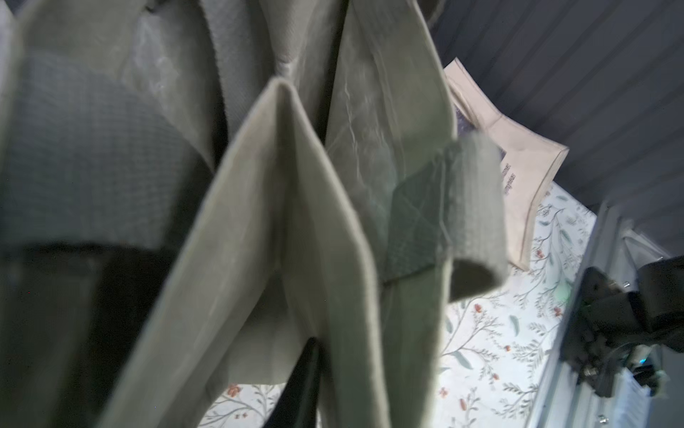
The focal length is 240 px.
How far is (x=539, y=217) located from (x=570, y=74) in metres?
0.285

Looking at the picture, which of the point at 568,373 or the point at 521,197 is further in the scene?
the point at 521,197

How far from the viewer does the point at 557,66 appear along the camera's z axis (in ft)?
1.631

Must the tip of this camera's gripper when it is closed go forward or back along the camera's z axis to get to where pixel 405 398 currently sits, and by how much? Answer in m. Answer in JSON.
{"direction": "back", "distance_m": 0.039}

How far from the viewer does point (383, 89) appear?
91mm

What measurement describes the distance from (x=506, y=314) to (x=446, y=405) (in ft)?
0.524

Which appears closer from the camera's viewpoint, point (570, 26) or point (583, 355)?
point (583, 355)

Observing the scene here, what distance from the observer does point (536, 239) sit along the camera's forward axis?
1.463ft

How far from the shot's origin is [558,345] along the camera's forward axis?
352mm

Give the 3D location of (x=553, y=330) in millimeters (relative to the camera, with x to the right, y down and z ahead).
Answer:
(320, 166, 362)

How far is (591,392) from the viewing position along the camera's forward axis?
1.076 ft

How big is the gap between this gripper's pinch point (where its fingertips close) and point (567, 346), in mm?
432

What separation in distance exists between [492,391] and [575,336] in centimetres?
17.6

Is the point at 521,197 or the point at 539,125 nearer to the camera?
the point at 521,197

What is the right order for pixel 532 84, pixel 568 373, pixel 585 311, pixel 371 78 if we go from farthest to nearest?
pixel 532 84 → pixel 585 311 → pixel 568 373 → pixel 371 78

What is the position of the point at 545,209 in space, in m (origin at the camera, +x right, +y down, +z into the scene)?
(0.416, -0.008, 0.489)

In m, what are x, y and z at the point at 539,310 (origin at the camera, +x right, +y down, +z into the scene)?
(0.307, 0.141, 0.372)

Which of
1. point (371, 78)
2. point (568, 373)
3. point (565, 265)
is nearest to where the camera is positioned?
point (371, 78)

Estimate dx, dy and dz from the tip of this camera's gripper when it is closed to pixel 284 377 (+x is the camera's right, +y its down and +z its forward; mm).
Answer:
(-53, 89, 122)

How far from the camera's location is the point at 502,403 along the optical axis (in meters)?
0.296

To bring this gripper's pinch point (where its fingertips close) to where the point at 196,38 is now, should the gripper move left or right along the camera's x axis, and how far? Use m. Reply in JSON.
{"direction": "left", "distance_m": 0.050}

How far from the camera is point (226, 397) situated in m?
0.234

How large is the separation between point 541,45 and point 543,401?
60.9cm

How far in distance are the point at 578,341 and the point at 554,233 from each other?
18.7cm

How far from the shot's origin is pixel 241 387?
24.0cm

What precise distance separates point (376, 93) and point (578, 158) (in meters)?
0.694

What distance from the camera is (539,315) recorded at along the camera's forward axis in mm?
369
